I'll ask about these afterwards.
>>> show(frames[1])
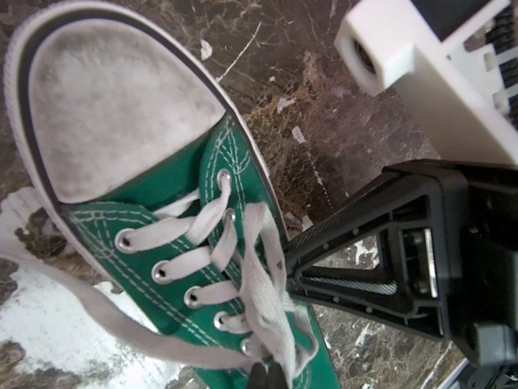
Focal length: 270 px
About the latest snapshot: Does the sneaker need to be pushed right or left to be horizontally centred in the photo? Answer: right
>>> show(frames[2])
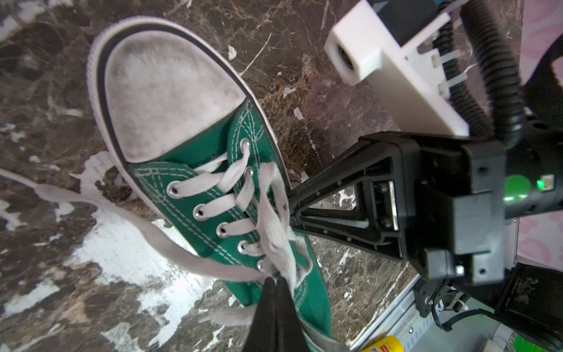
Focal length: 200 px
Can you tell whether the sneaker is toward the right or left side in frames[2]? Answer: left
